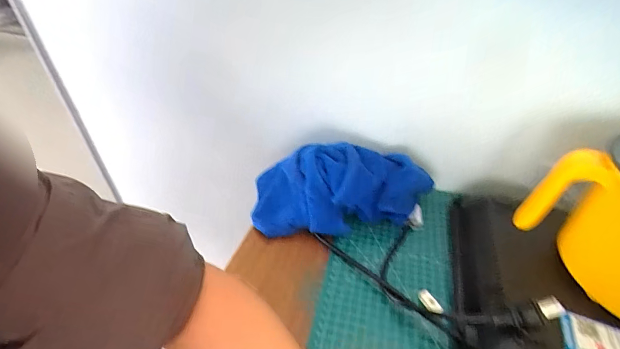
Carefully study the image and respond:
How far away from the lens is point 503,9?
1.124 feet

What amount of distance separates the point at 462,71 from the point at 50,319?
427mm

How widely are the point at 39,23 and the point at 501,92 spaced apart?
2.259ft

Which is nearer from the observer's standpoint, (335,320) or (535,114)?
(335,320)

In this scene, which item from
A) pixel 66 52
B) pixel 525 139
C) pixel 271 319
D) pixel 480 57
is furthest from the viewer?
pixel 66 52

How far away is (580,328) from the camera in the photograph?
12.00 inches

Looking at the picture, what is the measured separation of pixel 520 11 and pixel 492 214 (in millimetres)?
235

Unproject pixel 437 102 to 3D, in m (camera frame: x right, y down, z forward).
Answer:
(0.164, -0.092, 0.439)

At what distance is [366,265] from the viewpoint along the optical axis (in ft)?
1.331

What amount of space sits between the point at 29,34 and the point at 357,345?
679 millimetres

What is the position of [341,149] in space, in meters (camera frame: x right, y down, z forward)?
(0.040, -0.031, 0.435)

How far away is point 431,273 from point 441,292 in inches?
1.03

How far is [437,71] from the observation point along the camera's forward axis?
15.16 inches

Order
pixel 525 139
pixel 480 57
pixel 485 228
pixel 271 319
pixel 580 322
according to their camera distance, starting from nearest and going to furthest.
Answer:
1. pixel 271 319
2. pixel 580 322
3. pixel 480 57
4. pixel 485 228
5. pixel 525 139

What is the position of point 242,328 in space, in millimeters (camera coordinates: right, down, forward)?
(-51, 117, 258)

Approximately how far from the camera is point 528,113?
0.432 metres

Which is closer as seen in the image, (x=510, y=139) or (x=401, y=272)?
(x=401, y=272)

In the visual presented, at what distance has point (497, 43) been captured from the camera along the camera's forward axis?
36.1 centimetres

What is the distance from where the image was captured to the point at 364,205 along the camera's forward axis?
1.455ft

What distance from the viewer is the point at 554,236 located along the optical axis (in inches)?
14.25

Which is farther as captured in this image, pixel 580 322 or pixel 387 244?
pixel 387 244

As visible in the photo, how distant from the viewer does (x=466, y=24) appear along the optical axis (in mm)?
322

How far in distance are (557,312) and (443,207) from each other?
223mm
